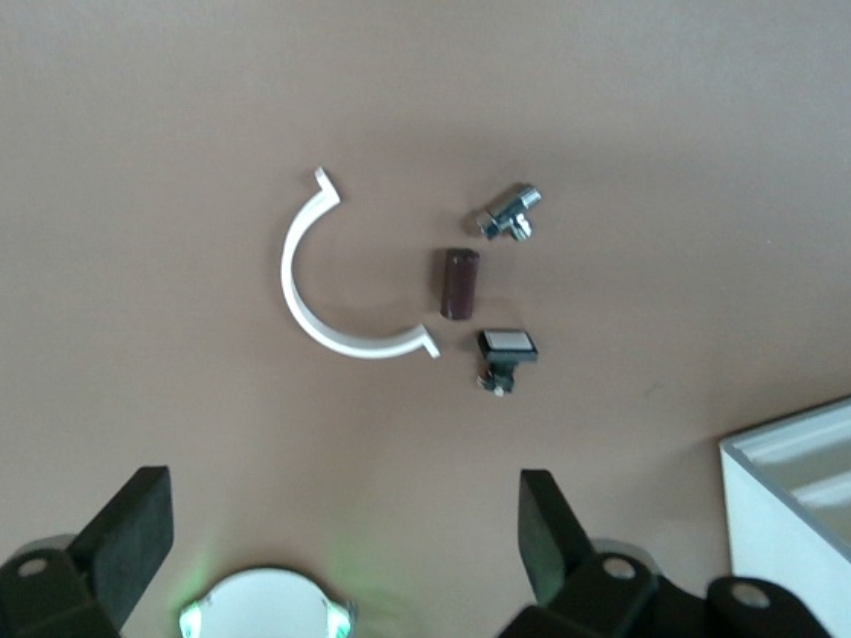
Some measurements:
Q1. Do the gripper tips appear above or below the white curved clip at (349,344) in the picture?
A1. below

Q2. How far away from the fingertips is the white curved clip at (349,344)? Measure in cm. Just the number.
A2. 37.9

